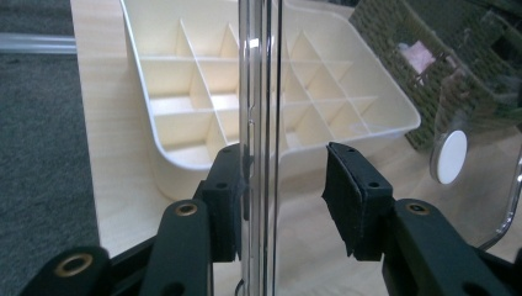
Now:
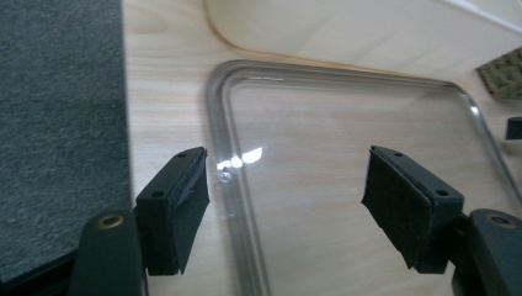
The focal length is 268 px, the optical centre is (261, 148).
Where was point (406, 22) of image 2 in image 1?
[300, 158]
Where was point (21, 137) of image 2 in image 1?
[26, 241]
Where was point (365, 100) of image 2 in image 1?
[292, 205]
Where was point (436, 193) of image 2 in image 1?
on the gripper
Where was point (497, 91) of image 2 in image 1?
[419, 147]
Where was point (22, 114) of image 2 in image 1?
[26, 219]
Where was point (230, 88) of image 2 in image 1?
hidden
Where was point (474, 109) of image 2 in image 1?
hidden
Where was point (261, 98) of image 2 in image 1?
hidden
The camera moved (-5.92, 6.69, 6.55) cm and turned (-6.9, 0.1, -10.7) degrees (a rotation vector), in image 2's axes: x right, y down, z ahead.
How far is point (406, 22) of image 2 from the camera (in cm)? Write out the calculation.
Match in image 1: (300, 158)
Lens distortion: small
Without the rotation = (300, 158) rotated by (6.9, -0.1, 10.7) degrees = (300, 133)
Parallax in y = 133 - 22 = 111 px
Pixels from centre = 133 - 148 = -15 px
Depth = (focal length · move down - pixels from centre · move ahead) / parallax = (268 · 6.69 - (-15) · 6.55) / 111 = (1792.92 - (-98.25)) / 111 = 1891.17 / 111 = 17.0 cm
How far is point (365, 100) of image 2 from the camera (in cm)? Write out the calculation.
Match in image 1: (292, 205)
Lens distortion: small
Without the rotation = (292, 205) rotated by (6.9, -0.1, 10.7) degrees = (283, 177)
Parallax in x = 283 - 365 = -82 px
Pixels from centre = 283 - 261 = 22 px
Depth = (focal length · move right - pixels from centre · move ahead) / parallax = (268 · (-5.92) - 22 · 6.55) / (-82) = (-1586.56 - 144.1) / (-82) = -1730.66 / (-82) = 21.1 cm
